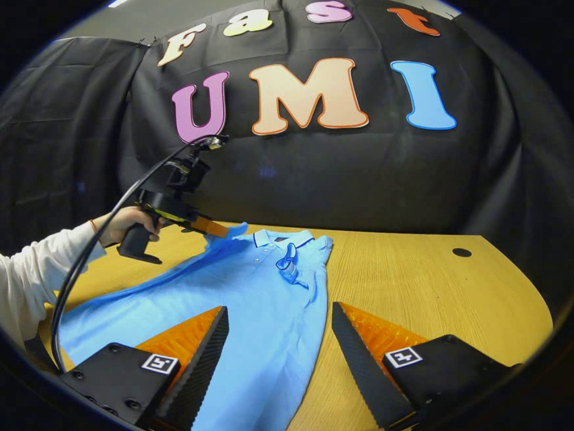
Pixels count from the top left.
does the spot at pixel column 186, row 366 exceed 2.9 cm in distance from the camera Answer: yep
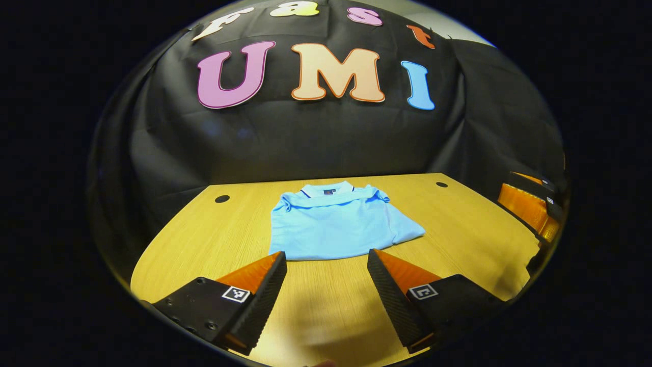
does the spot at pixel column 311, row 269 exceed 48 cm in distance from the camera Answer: nope
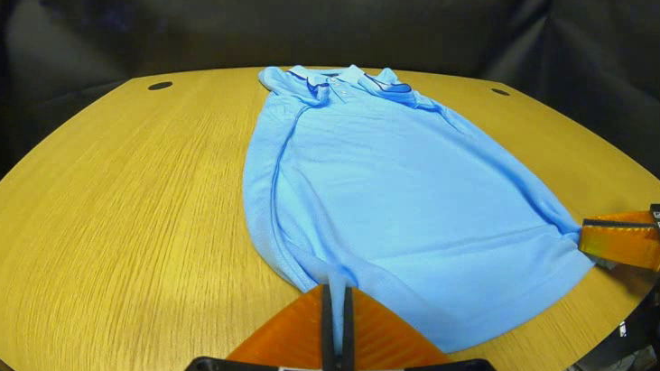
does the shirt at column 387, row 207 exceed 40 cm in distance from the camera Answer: nope
